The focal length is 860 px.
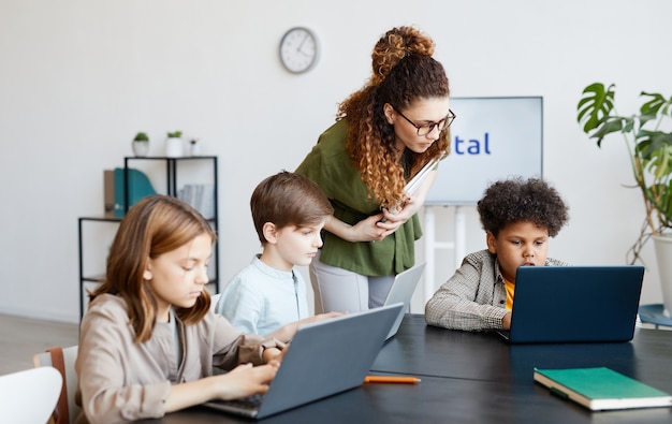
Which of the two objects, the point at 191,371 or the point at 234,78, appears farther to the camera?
the point at 234,78

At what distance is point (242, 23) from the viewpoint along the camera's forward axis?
495 centimetres

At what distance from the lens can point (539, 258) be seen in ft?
7.82

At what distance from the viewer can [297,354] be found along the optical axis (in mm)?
1424

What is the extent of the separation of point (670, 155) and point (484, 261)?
1.63 meters

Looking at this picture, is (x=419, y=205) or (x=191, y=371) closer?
(x=191, y=371)

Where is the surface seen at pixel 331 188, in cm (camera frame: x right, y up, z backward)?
(-1, 7, -262)

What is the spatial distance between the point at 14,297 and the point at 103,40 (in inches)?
76.3

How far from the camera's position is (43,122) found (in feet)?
18.8

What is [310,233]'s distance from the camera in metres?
2.21

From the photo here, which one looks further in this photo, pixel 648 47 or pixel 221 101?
pixel 221 101

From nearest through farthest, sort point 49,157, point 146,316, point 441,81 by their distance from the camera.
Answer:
1. point 146,316
2. point 441,81
3. point 49,157

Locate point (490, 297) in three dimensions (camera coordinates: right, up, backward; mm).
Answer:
(426, -238, -2379)

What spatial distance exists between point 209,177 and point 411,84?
9.87 ft

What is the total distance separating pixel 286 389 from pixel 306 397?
0.26ft

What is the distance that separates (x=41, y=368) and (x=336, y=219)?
3.94 feet

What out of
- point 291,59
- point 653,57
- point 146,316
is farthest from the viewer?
point 291,59

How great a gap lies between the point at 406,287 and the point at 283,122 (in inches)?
114

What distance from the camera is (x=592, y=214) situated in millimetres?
4219

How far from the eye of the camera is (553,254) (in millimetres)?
4301

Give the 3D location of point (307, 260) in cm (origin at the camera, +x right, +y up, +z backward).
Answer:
(-7, -12, -219)

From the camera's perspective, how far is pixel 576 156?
421cm

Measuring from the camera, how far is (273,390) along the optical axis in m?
1.43
